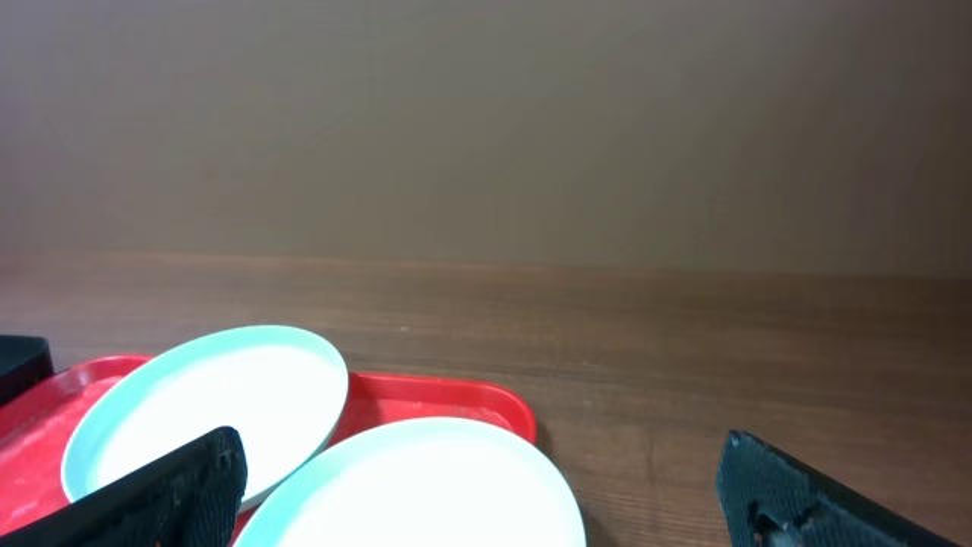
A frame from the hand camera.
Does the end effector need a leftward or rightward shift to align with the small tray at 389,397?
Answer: Left.
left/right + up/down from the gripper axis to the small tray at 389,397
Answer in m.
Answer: 0.075 meters left; 0.182 meters down.
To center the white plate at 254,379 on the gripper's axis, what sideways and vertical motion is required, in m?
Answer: 0.190 meters left; 0.178 meters down.
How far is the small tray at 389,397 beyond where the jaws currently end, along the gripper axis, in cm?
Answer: Approximately 24.3 centimeters.
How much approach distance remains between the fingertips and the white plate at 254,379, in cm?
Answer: Approximately 25.9 centimeters.
